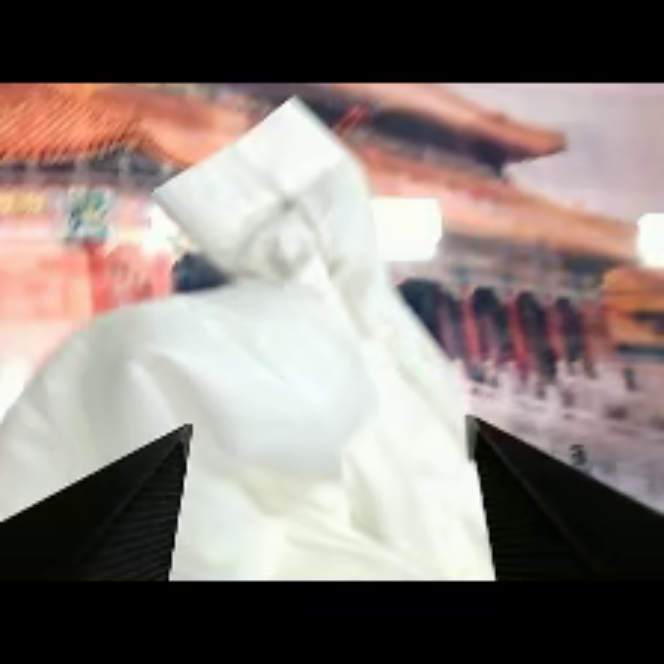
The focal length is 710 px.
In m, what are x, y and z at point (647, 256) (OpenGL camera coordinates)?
(0.252, 0.065, -0.531)

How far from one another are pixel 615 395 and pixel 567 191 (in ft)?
0.500

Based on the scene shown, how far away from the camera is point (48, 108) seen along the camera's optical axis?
0.435 m

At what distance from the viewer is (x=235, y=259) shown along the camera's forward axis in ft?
1.467

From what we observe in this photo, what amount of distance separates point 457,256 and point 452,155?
2.92 inches

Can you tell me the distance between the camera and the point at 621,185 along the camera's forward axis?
534 mm

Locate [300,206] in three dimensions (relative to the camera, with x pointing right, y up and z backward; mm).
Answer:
(-6, 89, -462)

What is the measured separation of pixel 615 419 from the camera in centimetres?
50.2

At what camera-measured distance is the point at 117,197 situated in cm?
43.9

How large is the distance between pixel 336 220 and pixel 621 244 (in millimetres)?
221

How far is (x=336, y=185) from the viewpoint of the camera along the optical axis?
0.471m

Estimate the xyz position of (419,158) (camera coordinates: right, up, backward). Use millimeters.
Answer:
(76, 129, -496)

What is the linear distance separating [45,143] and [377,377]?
0.822 feet

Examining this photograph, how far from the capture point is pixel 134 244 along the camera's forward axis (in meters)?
0.437

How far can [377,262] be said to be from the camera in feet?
1.541

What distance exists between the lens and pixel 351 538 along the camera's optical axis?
421 millimetres

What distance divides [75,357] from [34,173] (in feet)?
0.391
